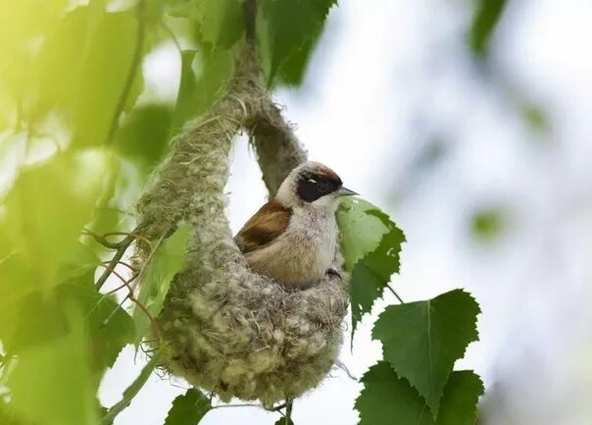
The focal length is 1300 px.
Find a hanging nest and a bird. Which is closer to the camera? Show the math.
Hanging nest: pixel (215, 274), depth: about 47.4 cm
Bird: pixel (296, 228), depth: about 53.1 cm
Compare the depths: 47.4 < 53.1
Closer to the camera: hanging nest
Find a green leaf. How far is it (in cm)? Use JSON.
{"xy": [368, 252], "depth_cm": 44.7}
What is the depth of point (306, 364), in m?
0.480
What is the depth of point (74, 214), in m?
0.272
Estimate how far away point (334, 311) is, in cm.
49.9
